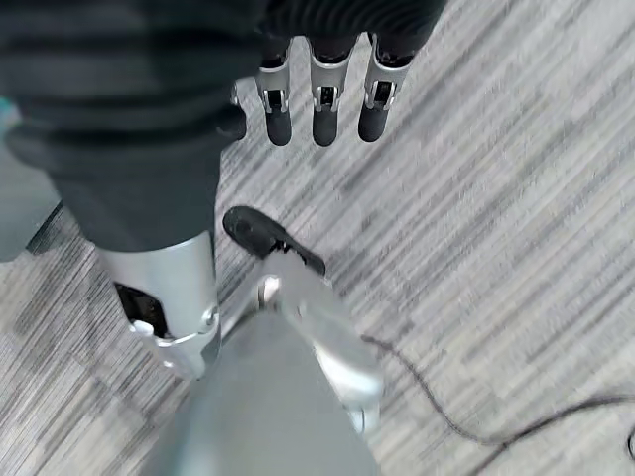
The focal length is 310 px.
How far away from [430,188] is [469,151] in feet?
0.26

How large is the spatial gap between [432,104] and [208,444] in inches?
20.58

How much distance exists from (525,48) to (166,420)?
809 millimetres

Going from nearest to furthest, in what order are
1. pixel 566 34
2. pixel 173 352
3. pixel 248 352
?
pixel 173 352 < pixel 248 352 < pixel 566 34

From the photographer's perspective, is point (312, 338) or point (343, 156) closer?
point (312, 338)

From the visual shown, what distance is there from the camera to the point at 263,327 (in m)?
0.22

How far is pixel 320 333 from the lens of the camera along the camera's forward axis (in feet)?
0.77

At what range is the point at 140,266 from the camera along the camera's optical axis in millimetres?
65

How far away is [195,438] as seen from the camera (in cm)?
12.2

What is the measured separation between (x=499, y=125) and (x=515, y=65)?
91mm

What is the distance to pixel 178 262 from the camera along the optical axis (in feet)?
0.22

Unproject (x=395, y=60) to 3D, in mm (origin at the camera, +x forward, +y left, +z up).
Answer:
(99, -29, 60)

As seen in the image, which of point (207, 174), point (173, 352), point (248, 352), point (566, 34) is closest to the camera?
point (207, 174)

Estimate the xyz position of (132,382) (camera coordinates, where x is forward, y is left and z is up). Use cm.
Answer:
(52.8, 28.6, -21.7)

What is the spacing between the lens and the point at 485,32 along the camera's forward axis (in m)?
0.47

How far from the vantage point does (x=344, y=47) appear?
109mm

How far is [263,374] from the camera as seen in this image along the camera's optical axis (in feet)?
0.53

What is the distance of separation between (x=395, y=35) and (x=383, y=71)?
4.2 centimetres

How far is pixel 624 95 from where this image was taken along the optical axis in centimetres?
44.3

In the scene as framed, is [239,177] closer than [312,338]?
No

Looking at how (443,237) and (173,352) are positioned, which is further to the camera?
(443,237)

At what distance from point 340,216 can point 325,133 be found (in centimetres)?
33.6

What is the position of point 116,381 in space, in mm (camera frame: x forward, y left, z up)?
(531, 314, -217)
